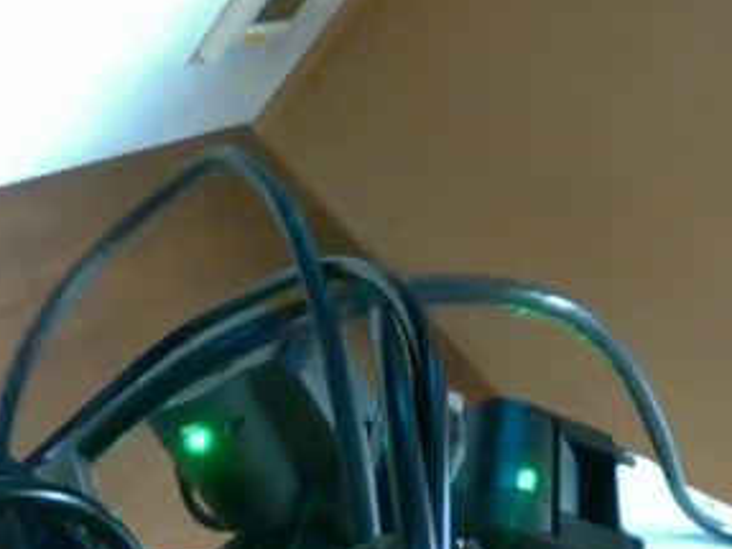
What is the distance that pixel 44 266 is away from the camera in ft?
2.40

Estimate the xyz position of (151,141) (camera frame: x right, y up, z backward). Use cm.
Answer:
(-22.4, 14.0, -91.5)

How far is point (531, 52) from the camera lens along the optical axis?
0.92m

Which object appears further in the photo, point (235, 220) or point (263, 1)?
point (235, 220)

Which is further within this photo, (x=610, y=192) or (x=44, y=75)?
(x=610, y=192)

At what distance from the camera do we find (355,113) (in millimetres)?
1027

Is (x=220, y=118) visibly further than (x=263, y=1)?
Yes

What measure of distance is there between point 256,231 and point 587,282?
0.38m

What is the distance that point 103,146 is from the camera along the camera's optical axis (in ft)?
2.76

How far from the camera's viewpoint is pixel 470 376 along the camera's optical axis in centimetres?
101.7

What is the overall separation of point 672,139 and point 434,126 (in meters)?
0.27

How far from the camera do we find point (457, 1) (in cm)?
94.0

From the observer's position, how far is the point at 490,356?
1.01m

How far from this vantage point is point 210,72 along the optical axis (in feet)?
2.90

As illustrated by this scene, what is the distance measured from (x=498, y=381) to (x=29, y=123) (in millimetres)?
592

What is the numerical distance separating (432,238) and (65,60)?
481mm

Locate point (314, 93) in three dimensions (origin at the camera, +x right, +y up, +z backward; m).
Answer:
(-0.059, 0.222, -1.045)
